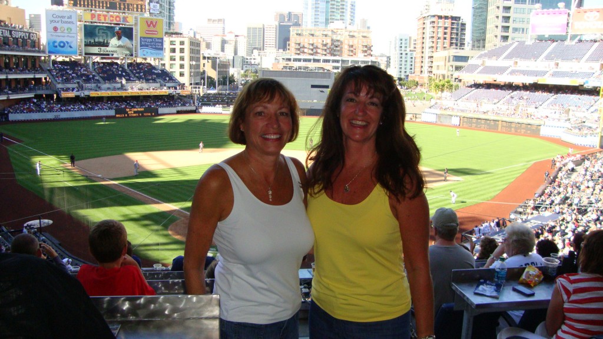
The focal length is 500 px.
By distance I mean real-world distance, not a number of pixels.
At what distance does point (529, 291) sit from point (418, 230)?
145 centimetres

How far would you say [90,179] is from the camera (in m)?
17.8

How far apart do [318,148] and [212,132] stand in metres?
39.4

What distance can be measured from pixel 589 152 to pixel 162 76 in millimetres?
48790

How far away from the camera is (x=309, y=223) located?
2.77 m

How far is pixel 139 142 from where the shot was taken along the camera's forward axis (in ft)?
113

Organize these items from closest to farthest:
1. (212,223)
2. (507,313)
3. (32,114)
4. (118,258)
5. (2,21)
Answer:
(212,223), (118,258), (507,313), (32,114), (2,21)

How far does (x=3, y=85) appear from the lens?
155 feet

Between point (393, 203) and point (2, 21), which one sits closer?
point (393, 203)

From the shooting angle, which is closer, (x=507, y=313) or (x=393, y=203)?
(x=393, y=203)

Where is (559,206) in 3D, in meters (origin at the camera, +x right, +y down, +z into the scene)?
(9.05, 1.31, 17.39)

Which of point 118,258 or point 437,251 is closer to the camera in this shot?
point 118,258

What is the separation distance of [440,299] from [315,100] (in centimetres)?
6168

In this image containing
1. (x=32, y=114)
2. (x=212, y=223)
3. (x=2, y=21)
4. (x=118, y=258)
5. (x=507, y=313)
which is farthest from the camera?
(x=2, y=21)

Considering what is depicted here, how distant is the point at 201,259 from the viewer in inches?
104

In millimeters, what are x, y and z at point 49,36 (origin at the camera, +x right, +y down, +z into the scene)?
(-26900, -14219, 52781)

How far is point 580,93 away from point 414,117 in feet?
56.8

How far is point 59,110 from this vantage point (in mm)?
47125

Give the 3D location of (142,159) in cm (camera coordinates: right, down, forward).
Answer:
(-927, -60, 2891)

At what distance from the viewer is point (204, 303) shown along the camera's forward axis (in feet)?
5.76

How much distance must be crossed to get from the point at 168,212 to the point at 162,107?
128 ft

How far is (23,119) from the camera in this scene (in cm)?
4319

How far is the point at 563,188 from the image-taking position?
21.4 meters
